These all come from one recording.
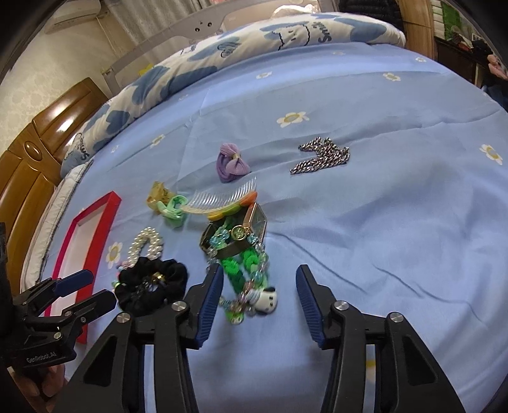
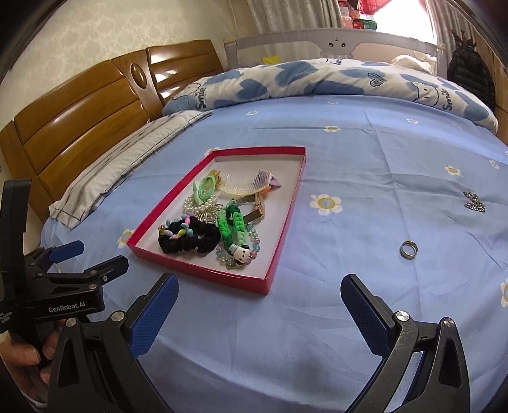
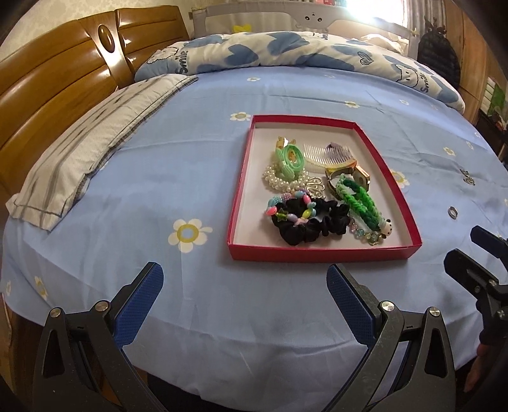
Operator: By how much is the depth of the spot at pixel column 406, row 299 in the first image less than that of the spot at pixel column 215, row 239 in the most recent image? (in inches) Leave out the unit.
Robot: 4.4
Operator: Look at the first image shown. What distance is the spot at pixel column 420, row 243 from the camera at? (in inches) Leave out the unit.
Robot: 4.4
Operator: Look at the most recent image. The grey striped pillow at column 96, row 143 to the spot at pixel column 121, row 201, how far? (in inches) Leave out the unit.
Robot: 8.8
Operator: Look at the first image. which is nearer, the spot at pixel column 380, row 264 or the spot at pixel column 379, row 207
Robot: spot at pixel column 380, row 264
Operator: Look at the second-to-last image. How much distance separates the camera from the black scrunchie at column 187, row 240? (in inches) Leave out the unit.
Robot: 9.1
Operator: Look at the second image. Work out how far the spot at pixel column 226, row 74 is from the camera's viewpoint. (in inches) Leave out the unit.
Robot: 34.0
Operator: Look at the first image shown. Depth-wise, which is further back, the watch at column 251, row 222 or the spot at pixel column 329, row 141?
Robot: spot at pixel column 329, row 141
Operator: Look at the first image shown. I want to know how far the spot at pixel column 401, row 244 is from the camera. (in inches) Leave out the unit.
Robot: 4.7
